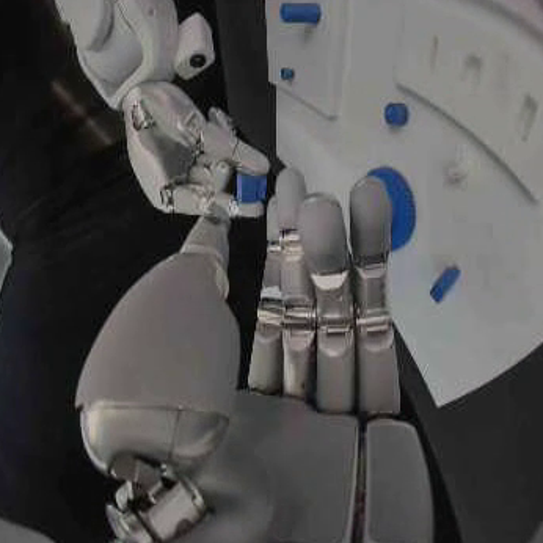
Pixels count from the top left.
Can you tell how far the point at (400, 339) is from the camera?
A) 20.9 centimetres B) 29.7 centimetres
A) 20.9 centimetres
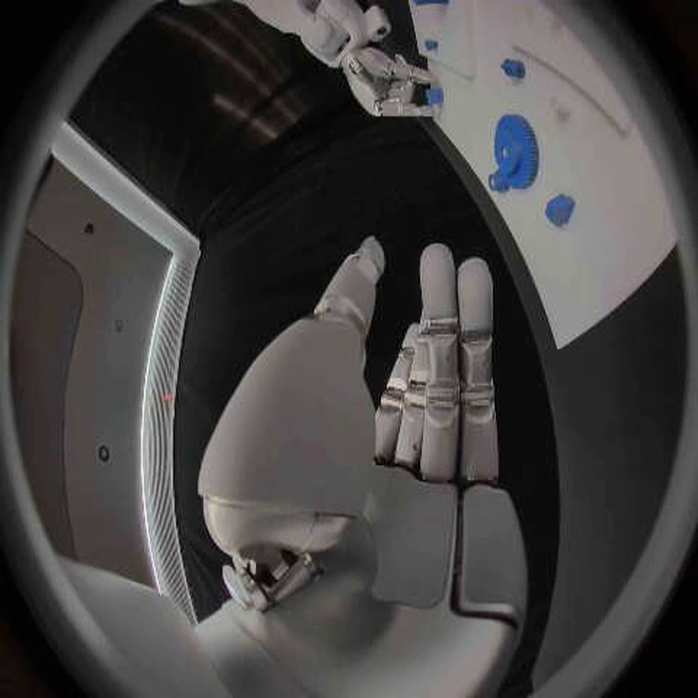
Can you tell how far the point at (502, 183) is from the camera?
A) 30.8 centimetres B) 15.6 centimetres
B) 15.6 centimetres
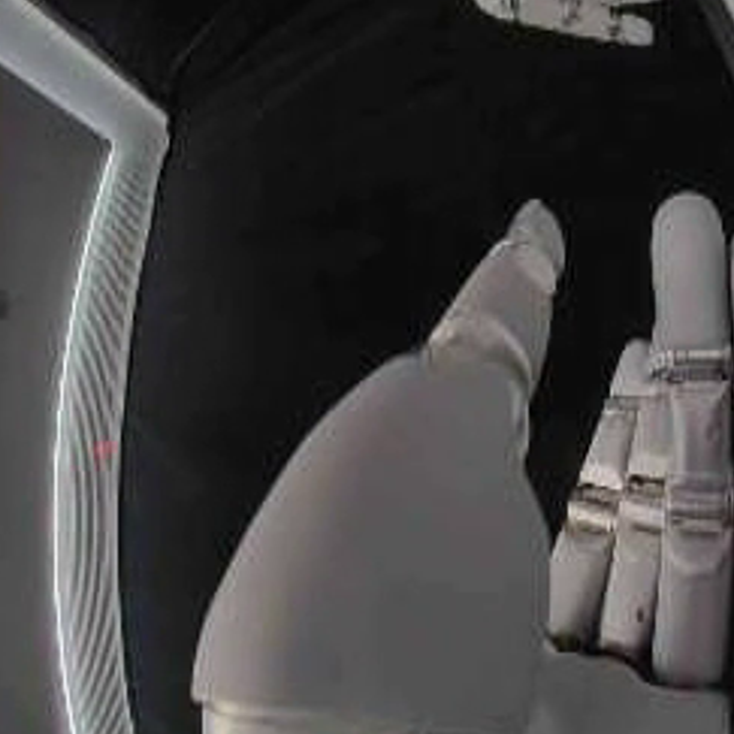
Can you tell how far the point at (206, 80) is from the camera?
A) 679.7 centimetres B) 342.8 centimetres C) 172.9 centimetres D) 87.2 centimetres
C) 172.9 centimetres
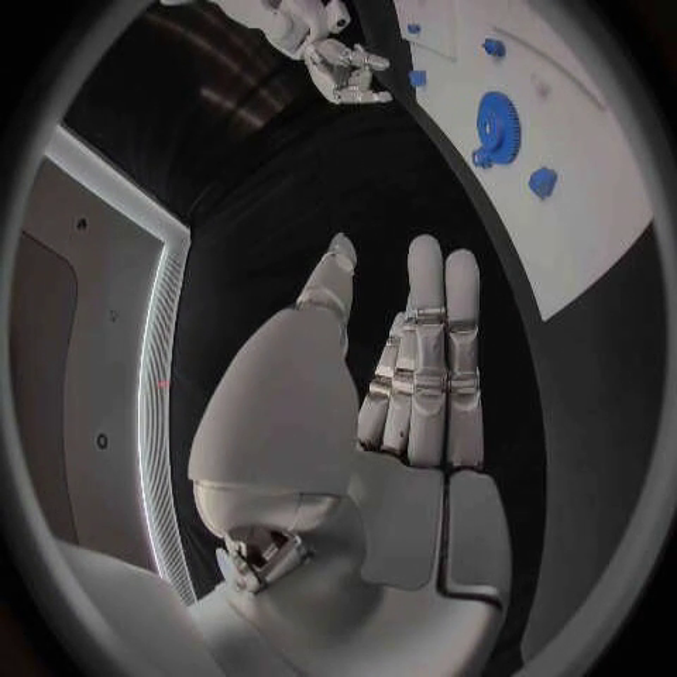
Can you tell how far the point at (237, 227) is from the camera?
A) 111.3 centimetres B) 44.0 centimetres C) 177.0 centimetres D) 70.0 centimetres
A) 111.3 centimetres
